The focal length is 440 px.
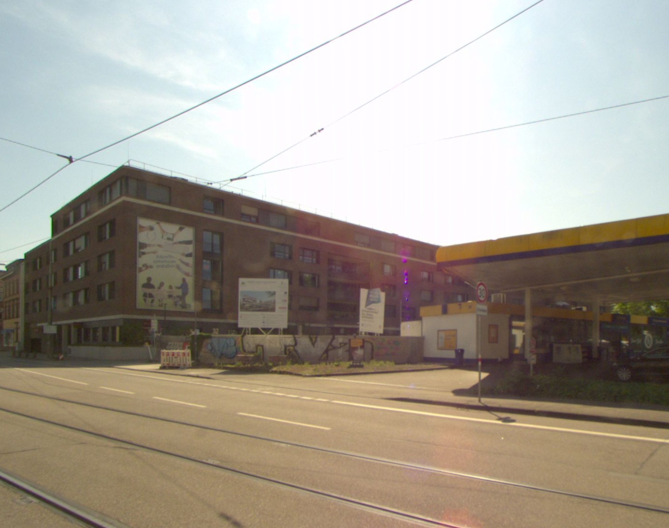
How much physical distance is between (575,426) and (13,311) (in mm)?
93597

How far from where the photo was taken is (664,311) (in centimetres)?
3883

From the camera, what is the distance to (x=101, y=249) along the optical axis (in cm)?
4829

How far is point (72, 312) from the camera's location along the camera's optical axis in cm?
5474

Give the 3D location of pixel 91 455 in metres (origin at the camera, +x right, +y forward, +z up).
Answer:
(-3.55, 6.81, -2.86)

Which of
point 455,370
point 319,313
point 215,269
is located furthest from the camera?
point 319,313

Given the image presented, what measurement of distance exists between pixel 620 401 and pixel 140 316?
41.4 meters

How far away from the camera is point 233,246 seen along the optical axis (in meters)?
49.4

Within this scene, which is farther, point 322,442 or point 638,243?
point 638,243

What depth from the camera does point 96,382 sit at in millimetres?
19591

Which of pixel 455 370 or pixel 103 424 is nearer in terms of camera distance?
pixel 103 424

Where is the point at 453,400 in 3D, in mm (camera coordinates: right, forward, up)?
(3475, 11993, -3950)

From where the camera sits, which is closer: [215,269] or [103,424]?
[103,424]

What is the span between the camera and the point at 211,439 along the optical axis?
305 inches

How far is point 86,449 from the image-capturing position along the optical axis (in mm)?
7156

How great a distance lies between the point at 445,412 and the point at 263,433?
4619 millimetres

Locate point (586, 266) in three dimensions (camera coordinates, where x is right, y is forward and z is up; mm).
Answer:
(10438, 16980, 30)

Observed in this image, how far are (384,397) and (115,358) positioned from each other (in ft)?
112

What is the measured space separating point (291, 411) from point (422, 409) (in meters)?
3.51

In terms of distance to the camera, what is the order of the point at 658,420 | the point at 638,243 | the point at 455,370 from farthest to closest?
the point at 455,370
the point at 638,243
the point at 658,420

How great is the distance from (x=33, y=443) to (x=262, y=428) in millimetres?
3569

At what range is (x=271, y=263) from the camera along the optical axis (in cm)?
5178

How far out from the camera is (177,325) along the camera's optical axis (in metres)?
44.8
